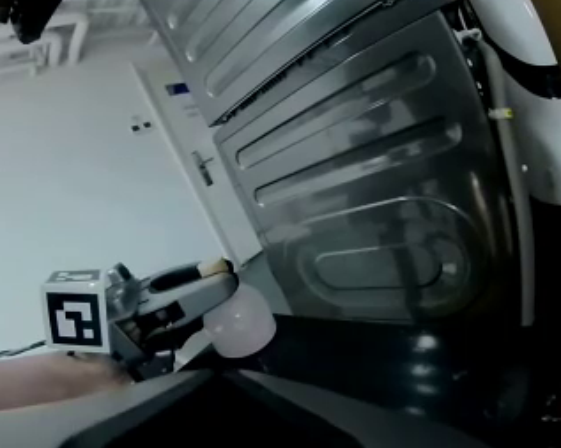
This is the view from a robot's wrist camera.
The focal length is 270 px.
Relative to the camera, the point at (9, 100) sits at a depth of 1133 millimeters.
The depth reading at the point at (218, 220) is 2242 millimeters.
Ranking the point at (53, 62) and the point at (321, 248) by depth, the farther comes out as the point at (53, 62).
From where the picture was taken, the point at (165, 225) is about 1880 millimeters away.
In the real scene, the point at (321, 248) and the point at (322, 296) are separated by 129 millimeters, point to point.
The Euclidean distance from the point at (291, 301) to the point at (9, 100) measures 2142 millimeters.
